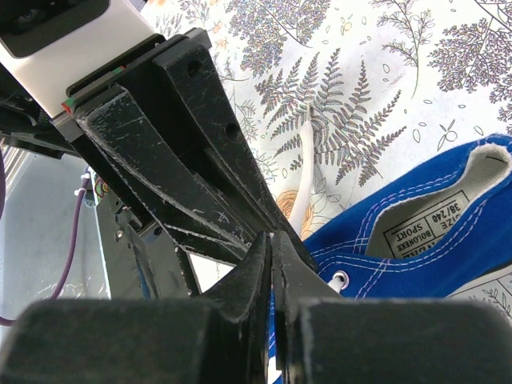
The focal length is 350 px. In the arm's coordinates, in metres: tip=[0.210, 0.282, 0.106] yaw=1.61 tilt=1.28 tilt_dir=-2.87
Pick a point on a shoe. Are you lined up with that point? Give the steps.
Shoe: pixel (454, 226)
Spot straight below the gripper: (369, 262)
Error right in the picture ≈ 0.065 m
Error up in the picture ≈ 0.001 m
Picture right, in the arm's axes = (cos(yaw), sin(yaw)) = (cos(1.61), sin(1.61)) = (-0.039, 0.999)
Picture up, in the arm's axes = (-sin(yaw), cos(yaw)) = (-0.999, -0.039)
Move = error right × picture right + error up × picture up = 0.065 × (-0.039, 0.999) + 0.001 × (-0.999, -0.039) = (-0.004, 0.065) m
New position = tip + move = (0.210, 0.282) + (-0.004, 0.065) = (0.206, 0.347) m
Distance to move = √((-0.004)² + 0.065²) = 0.065 m
Lined up (within 0.02 m)? 0.065 ≥ 0.02, so no
